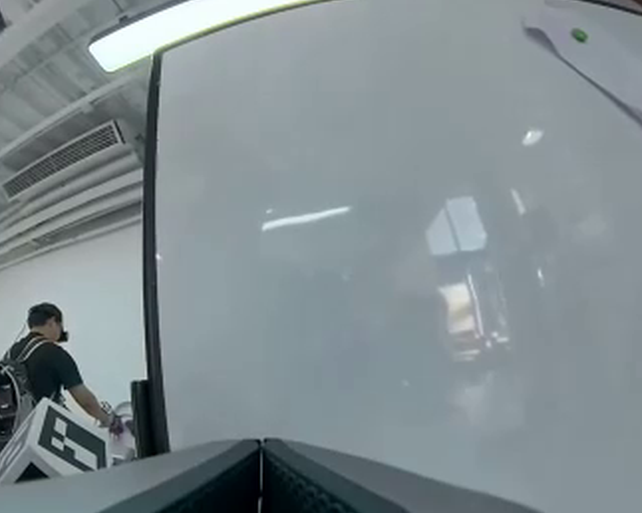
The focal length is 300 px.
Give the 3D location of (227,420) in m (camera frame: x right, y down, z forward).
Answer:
(-0.094, 0.172, 0.275)

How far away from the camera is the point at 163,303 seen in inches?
12.37

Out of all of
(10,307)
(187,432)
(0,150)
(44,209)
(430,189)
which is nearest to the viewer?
(187,432)

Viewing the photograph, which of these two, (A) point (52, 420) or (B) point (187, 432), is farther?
(B) point (187, 432)

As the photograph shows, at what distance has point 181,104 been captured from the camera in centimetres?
40.4

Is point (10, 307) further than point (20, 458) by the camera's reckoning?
Yes

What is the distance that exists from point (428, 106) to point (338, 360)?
32.9cm

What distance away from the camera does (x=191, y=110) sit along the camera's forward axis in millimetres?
398

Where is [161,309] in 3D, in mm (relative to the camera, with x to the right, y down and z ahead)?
(-183, 59, 312)

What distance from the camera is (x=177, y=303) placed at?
0.314 metres

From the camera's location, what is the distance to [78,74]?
131.3 centimetres

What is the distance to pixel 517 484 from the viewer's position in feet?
0.796

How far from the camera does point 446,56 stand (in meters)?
0.396

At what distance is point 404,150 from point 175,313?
0.328m

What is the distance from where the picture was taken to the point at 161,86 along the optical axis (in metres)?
0.421

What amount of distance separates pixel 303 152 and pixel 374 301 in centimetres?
19.6

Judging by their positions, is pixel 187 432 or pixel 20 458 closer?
pixel 20 458

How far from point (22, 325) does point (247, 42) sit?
3456 mm

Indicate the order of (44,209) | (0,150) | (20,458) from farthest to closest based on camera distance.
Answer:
(44,209) → (0,150) → (20,458)

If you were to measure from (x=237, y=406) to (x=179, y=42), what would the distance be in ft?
1.971

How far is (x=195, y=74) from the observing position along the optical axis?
0.422 m

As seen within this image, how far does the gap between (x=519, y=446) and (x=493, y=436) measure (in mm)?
34

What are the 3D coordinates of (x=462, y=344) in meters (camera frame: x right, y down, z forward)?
(0.145, 0.085, 0.290)
